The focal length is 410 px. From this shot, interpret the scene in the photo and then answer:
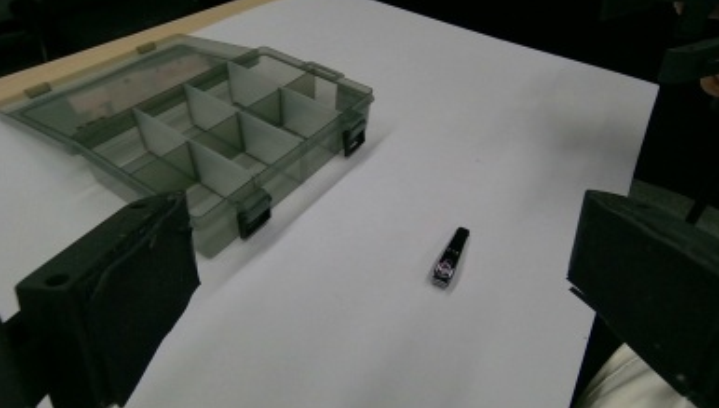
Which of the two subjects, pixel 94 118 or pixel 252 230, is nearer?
pixel 252 230

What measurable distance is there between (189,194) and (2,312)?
0.410 ft

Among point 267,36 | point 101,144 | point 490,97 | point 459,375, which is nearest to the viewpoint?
point 459,375

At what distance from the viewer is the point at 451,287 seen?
263 millimetres

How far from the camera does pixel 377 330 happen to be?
0.775 ft

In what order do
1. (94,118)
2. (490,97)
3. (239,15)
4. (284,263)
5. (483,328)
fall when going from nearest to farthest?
(483,328)
(284,263)
(94,118)
(490,97)
(239,15)

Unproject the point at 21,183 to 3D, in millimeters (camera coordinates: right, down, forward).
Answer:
(-249, -15, 294)

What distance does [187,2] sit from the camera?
1018 mm

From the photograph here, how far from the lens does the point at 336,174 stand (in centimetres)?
33.2

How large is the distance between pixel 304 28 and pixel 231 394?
0.463 metres

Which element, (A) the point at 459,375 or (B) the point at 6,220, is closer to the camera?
(A) the point at 459,375

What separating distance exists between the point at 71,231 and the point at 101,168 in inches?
1.86

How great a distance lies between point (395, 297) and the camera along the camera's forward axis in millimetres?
254

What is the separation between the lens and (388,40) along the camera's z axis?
531 mm

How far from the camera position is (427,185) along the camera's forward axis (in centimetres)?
33.2

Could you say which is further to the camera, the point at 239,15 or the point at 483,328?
the point at 239,15

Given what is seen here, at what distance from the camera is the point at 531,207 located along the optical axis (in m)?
0.324

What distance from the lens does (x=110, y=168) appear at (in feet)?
0.849

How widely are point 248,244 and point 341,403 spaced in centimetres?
11.9

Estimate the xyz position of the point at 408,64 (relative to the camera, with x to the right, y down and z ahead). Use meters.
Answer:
(0.059, -0.167, 0.484)

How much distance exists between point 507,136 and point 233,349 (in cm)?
31.0

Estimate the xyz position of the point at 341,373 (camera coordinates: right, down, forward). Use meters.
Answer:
(-0.010, 0.091, 0.217)

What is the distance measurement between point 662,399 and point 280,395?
0.257 m
